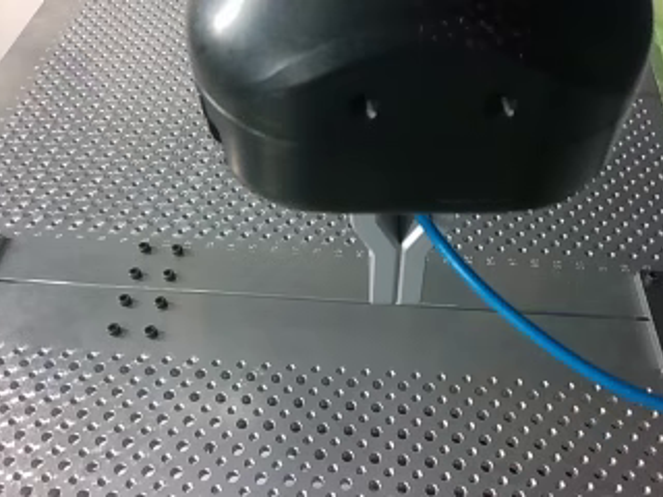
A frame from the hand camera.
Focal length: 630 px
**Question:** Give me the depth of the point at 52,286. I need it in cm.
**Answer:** Roughly 56.0 cm.

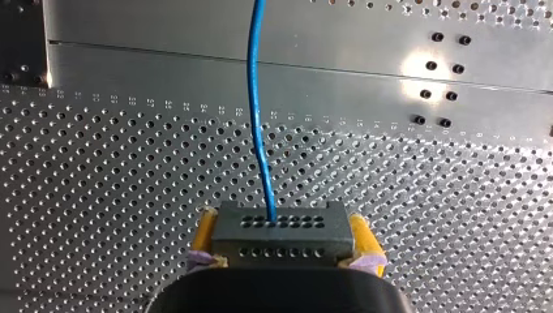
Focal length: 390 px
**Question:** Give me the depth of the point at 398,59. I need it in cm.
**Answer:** Roughly 43.5 cm.

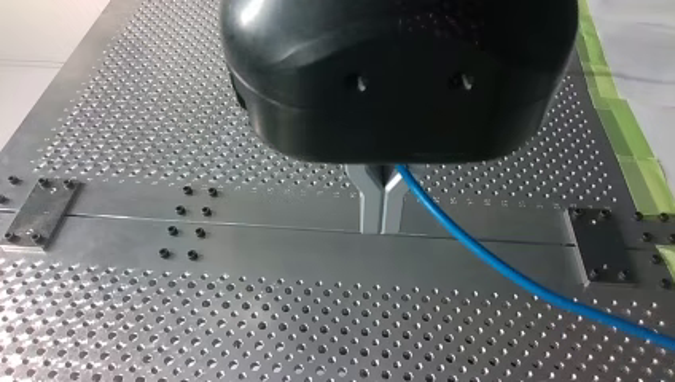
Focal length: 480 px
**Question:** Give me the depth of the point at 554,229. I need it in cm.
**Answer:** Roughly 55.4 cm.

